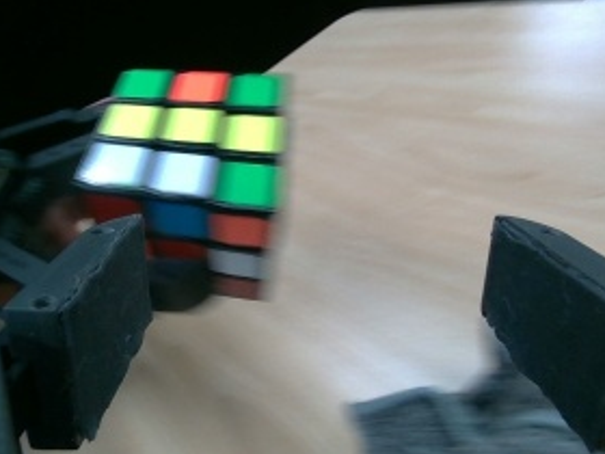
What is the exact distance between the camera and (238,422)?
0.244 metres

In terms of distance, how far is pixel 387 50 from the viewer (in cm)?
51.2

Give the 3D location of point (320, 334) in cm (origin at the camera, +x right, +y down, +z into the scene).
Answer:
(1.0, 6.0, 26.7)

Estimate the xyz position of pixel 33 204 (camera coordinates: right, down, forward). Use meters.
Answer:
(-0.107, -0.009, 0.181)

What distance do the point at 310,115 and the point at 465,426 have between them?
0.345 metres

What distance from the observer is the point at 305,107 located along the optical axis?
483mm

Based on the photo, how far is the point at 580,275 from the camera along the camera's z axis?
0.245 ft

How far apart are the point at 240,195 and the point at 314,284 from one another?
0.514 ft

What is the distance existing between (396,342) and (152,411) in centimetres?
14.4

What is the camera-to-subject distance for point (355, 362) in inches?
9.72

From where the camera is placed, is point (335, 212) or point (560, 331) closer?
point (560, 331)

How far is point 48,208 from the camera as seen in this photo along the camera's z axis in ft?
0.620

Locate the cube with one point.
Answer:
(191, 171)

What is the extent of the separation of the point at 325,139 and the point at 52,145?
0.264m

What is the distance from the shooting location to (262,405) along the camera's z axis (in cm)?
24.8

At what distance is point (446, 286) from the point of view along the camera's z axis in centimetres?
26.2

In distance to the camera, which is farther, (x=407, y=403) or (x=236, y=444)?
(x=236, y=444)

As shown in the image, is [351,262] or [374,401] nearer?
[374,401]
